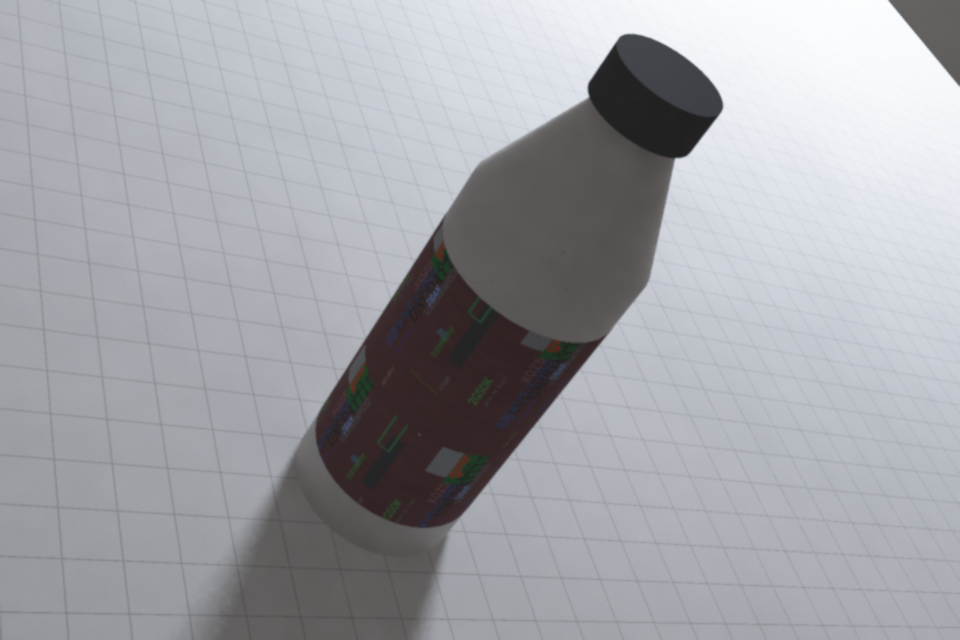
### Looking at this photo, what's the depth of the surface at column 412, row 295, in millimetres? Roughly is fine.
333 mm.

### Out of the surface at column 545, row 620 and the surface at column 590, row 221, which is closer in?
I'd say the surface at column 590, row 221.

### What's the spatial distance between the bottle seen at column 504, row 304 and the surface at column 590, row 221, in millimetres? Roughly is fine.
It comes to 30 mm.

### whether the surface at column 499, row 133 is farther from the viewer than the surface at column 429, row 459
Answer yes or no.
Yes.

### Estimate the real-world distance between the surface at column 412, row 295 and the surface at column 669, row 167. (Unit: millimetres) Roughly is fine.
76 mm

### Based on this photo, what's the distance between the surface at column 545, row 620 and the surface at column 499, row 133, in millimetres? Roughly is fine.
It's about 267 mm.

